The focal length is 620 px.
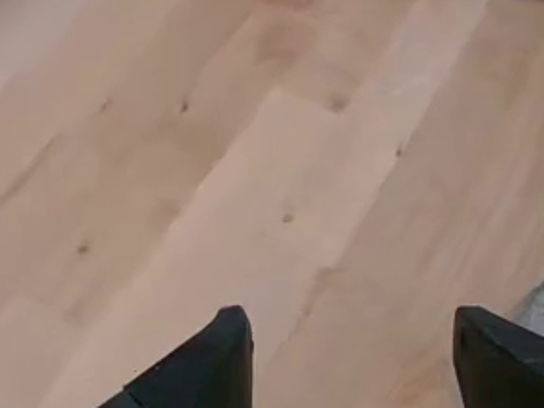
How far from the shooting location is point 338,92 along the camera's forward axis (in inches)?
16.99

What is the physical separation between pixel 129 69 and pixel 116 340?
0.19 metres

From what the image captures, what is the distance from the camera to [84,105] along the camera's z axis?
1.337 ft

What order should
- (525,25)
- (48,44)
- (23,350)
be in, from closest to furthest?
(23,350), (48,44), (525,25)

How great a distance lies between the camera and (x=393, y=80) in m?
0.44

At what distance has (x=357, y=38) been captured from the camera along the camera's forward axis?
45.6cm

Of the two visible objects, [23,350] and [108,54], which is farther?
[108,54]

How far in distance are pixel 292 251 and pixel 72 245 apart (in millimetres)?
129

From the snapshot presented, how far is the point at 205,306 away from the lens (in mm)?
352

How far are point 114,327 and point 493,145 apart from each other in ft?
0.91

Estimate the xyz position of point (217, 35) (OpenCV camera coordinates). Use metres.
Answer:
(-0.039, -0.120, 0.445)

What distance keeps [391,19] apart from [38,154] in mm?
271

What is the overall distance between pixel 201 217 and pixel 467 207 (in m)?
0.17

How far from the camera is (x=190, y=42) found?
43.9 cm

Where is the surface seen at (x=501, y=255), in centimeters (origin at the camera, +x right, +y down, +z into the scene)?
(14.6, 3.3, 38.4)

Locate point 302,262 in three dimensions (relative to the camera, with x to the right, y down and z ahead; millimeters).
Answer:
(19, 36, 370)

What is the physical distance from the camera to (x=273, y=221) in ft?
1.25

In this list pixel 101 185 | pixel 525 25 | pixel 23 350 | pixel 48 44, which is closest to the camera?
pixel 23 350

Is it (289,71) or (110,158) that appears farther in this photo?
(289,71)

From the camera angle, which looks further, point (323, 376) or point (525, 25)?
point (525, 25)

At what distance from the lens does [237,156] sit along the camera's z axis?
1.313 feet

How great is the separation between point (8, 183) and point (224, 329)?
0.32 metres

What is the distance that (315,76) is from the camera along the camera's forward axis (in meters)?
0.44
